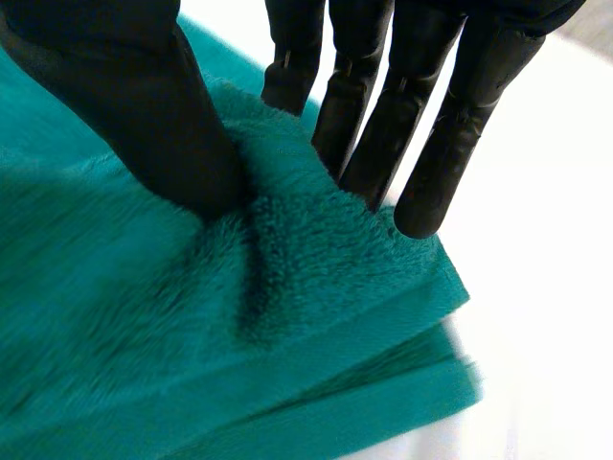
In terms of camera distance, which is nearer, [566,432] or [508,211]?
[566,432]

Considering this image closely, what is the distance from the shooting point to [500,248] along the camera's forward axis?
0.20 meters

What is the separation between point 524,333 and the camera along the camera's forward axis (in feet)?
0.55

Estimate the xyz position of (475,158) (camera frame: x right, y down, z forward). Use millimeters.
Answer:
(112, -44, 245)

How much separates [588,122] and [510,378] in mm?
299

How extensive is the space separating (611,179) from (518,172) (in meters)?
0.09

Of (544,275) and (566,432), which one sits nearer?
(566,432)

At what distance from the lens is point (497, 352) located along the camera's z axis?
15.9 cm

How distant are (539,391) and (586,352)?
38 millimetres

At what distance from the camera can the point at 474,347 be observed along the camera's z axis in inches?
6.21

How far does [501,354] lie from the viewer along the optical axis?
0.16 meters

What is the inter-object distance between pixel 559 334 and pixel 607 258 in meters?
0.08

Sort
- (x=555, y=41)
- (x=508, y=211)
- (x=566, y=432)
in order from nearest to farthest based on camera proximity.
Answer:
(x=566, y=432) → (x=508, y=211) → (x=555, y=41)

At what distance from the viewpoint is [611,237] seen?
234 mm

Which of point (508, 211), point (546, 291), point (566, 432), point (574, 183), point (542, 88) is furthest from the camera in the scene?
point (542, 88)

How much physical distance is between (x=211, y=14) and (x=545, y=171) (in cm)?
25.8

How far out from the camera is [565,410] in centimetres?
15.2

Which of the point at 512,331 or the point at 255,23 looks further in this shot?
the point at 255,23

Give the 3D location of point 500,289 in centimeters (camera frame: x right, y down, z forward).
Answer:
(9.5, 3.0, 18.1)

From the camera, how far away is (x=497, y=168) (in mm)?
245

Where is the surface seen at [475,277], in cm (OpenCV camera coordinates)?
(8.3, 2.4, 18.1)

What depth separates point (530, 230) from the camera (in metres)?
0.21
